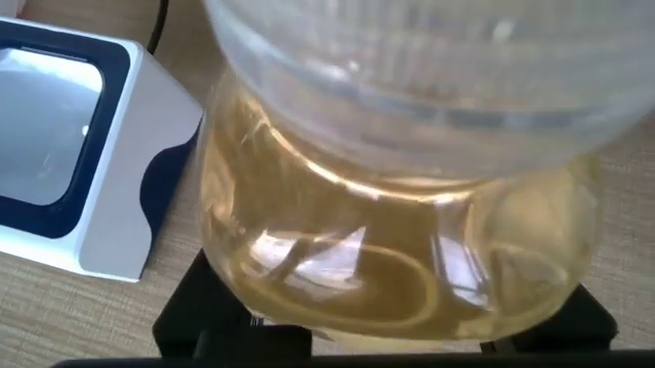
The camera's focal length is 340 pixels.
The point at <171, 172> lies at roughly 20.0 cm from the camera.
The distance from the camera to the point at <96, 133> comes out to 16.2 cm.
Looking through the camera, the point at <8, 79> is about 17.2 cm away.
The scene depth at the point at <89, 150> is 16.0 cm.
The depth of the point at <10, 70> is 17.4 cm.
The distance separating the point at <96, 133> and the point at <10, 70> is roughly 6.5 cm.
Seen from the camera, the point at <23, 92> lies at a depth of 17.0 cm.
